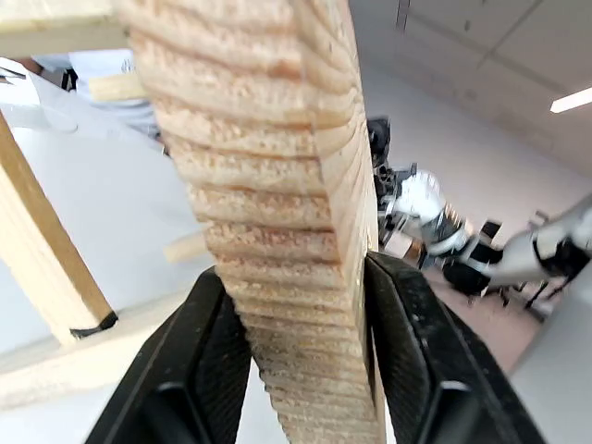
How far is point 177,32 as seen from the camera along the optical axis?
0.044 m

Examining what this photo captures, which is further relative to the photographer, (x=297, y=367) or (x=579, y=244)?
(x=579, y=244)

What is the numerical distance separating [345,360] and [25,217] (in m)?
0.127

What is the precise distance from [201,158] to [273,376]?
56 millimetres

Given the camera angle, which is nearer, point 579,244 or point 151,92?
point 151,92

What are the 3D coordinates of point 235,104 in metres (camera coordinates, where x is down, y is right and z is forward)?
(-0.024, -0.012, 0.049)

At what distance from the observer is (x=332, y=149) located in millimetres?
60

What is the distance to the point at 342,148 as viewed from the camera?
68 mm

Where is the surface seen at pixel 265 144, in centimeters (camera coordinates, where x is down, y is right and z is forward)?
(-1.7, -0.7, 5.1)

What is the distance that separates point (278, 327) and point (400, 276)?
0.106ft

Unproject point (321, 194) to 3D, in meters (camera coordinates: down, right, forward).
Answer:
(-0.009, 0.003, 0.053)

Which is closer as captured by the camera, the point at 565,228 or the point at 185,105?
the point at 185,105

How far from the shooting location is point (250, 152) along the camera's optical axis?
52 millimetres

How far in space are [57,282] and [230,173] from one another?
0.113 metres

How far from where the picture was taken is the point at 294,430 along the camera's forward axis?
3.35 inches

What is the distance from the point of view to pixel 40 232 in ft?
0.356

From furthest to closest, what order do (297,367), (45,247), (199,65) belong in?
(45,247), (297,367), (199,65)

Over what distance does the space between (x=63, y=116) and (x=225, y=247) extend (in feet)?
2.849

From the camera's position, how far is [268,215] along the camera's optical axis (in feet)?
0.180

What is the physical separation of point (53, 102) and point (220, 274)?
97.3cm

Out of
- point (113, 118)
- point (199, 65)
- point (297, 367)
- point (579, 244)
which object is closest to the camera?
point (199, 65)

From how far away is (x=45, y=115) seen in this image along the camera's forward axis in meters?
0.611

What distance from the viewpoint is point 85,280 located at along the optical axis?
12.4 cm
